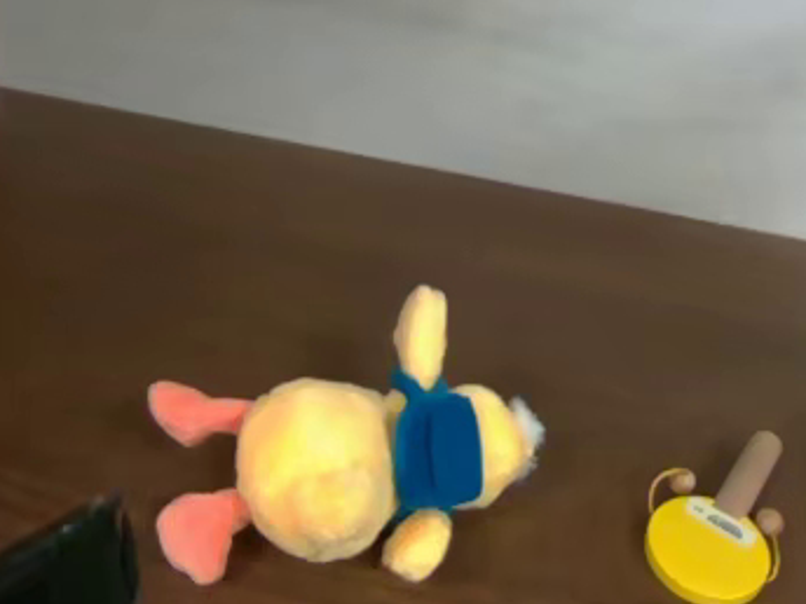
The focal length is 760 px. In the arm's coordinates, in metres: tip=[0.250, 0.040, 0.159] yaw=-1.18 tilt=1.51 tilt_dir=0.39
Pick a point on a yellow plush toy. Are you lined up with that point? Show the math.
Yellow plush toy: at (361, 460)
Going straight down, the gripper lands: below the image
Offset right in the image ≈ -0.032 m
Offset up in the image ≈ 0.137 m
Image right, in the arm's axes = (cos(yaw), sin(yaw)) = (cos(-1.18), sin(-1.18)) = (0.381, -0.925)
Image up, in the arm's axes = (-sin(yaw), cos(yaw)) = (0.925, 0.381)
Move = offset right × image right + offset up × image up = -0.032 × (0.381, -0.925) + 0.137 × (0.925, 0.381) = (0.115, 0.082) m
Target = tip + move = (0.250, 0.040) + (0.115, 0.082) = (0.365, 0.122) m
Distance to move = √(0.115² + 0.082²) = 0.141 m
Lined up (within 0.02 m)? 0.141 ≥ 0.02, so no
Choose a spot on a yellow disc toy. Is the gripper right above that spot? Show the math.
Yellow disc toy: at (711, 553)
Going straight down, the gripper lands: below the image
Offset right in the image ≈ 0.111 m
Offset up in the image ≈ 0.148 m
Image right, in the arm's axes = (cos(yaw), sin(yaw)) = (cos(-1.18), sin(-1.18)) = (0.381, -0.925)
Image up, in the arm's axes = (-sin(yaw), cos(yaw)) = (0.925, 0.381)
Move = offset right × image right + offset up × image up = 0.111 × (0.381, -0.925) + 0.148 × (0.925, 0.381) = (0.179, -0.046) m
Target = tip + move = (0.250, 0.040) + (0.179, -0.046) = (0.429, -0.006) m
Distance to move = √(0.179² + (-0.046)²) = 0.185 m
Lined up (within 0.02 m)? 0.185 ≥ 0.02, so no
